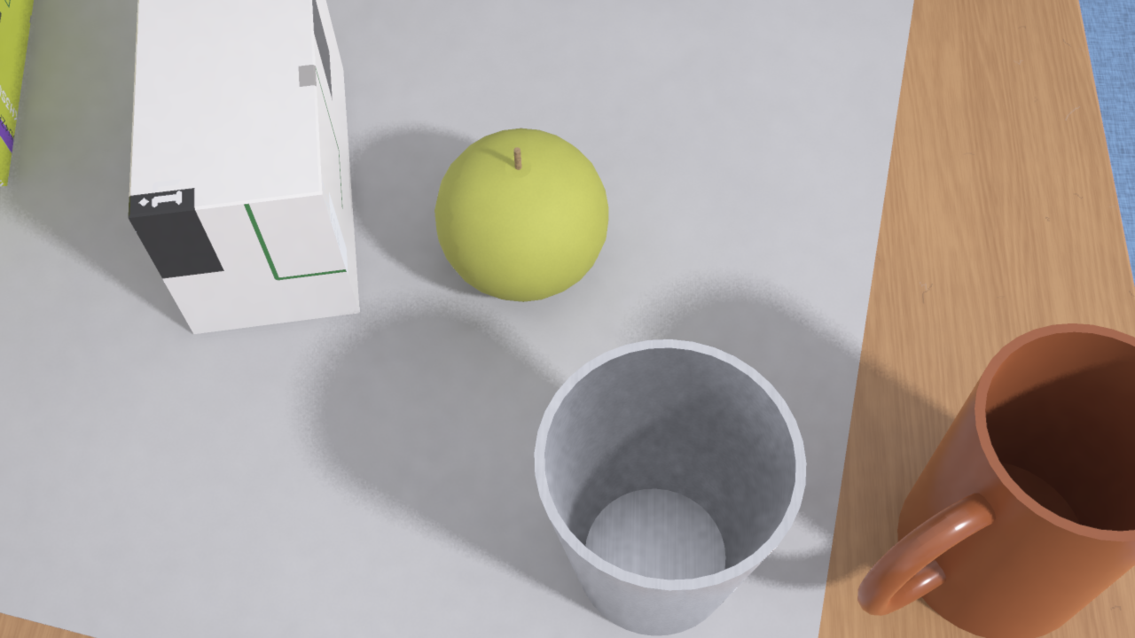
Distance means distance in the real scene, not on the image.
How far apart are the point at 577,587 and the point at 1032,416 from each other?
167mm

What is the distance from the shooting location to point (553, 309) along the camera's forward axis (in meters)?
0.489

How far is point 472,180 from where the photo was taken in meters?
0.450

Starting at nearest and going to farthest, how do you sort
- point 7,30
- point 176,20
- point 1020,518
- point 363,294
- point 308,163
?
point 1020,518
point 308,163
point 176,20
point 363,294
point 7,30

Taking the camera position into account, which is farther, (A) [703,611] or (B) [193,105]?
(B) [193,105]

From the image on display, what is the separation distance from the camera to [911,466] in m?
0.454

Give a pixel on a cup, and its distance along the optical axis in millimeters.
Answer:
(668,479), 440 millimeters

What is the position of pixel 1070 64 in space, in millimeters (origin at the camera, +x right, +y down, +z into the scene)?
(226, -115, 551)

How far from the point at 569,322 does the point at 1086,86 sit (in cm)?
25.9

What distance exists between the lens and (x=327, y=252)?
0.449m

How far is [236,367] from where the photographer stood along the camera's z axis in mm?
478

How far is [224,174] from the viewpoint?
42.2cm

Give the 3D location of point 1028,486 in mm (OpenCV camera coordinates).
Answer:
(168, 61, 446)

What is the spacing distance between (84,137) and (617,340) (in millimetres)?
253

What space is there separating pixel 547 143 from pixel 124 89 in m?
0.215

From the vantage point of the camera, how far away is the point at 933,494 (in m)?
0.395

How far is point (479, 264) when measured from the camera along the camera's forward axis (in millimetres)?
452

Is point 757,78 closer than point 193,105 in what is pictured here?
No

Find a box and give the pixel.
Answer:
[243,160]
